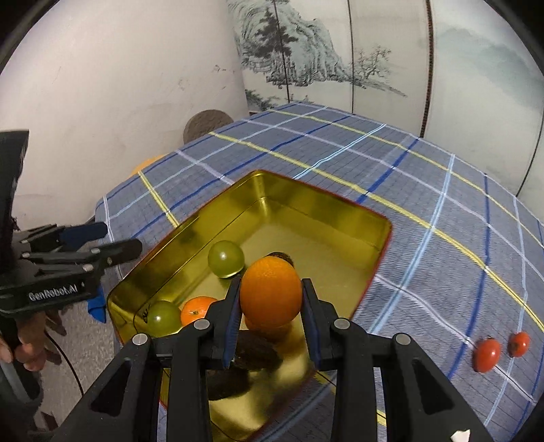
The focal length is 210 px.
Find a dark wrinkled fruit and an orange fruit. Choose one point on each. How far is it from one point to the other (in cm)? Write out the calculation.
Dark wrinkled fruit: pixel (255, 353), depth ≈ 12.6 cm
Orange fruit: pixel (271, 287), depth ≈ 9.5 cm
Difference across the image ≈ 5.9 cm
Depth difference = 12.6 − 9.5 = 3.1 cm
Distance = √(difference across the image² + depth difference²) = √(5.9² + 3.1²) = 6.7 cm
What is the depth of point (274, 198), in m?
0.268
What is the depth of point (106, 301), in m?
0.145
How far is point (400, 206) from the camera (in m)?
0.248
